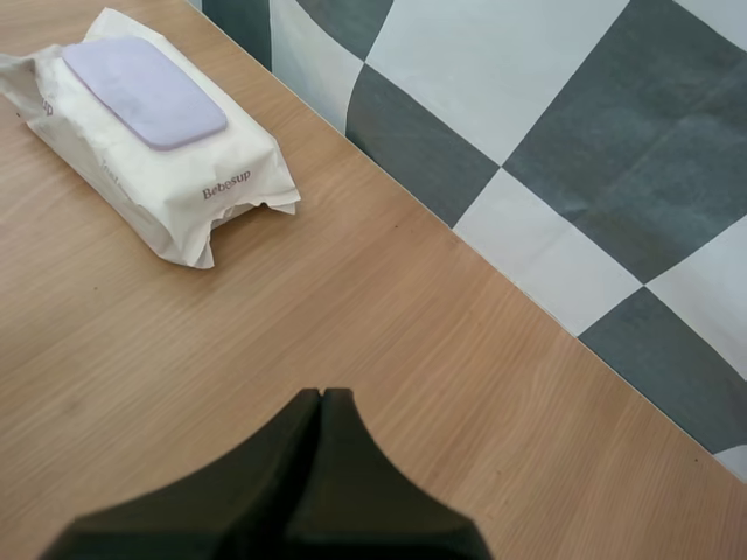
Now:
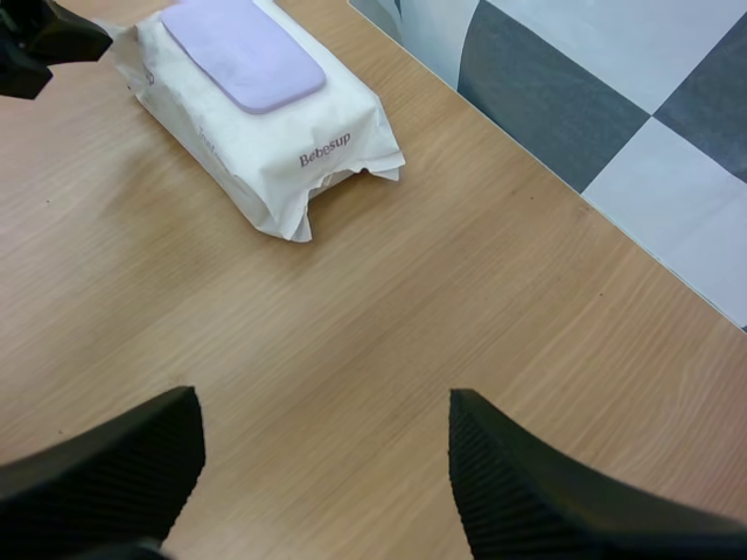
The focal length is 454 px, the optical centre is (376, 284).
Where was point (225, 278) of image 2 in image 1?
[126, 303]
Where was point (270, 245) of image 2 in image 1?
[172, 272]
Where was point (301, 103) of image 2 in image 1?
[204, 142]
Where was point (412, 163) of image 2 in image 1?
[307, 199]
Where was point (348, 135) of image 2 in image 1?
[248, 173]
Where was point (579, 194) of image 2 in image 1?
[450, 228]
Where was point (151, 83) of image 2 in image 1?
[48, 114]
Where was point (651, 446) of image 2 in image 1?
[513, 436]
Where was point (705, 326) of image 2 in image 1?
[550, 335]
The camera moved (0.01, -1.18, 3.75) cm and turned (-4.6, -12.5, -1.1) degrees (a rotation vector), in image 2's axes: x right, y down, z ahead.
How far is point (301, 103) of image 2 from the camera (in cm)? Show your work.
In image 1: (204, 142)
Lens distortion: small
Corrected for the turn = (204, 142) rotated by (4.6, 12.5, 1.1) degrees = (310, 108)
Parallax in x = 310 - 301 = 9 px, too small to triangulate
Depth ≈ 29.0 cm
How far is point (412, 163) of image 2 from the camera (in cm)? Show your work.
In image 1: (307, 199)
Lens distortion: small
Corrected for the turn = (307, 199) rotated by (4.6, 12.5, 1.1) degrees = (408, 161)
Parallax in x = 408 - 412 = -4 px, too small to triangulate
Depth ≈ 36.7 cm
